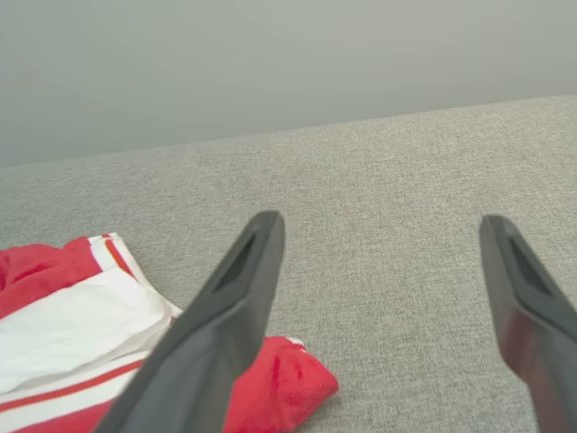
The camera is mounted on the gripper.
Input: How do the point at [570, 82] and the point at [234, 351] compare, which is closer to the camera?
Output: point at [234, 351]
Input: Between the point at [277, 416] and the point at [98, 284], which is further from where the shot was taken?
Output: point at [98, 284]
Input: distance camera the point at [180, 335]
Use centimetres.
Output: 8.0
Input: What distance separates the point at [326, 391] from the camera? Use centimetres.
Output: 18.5
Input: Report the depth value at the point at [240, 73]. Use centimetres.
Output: 58.6
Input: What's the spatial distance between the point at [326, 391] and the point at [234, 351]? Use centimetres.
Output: 11.0
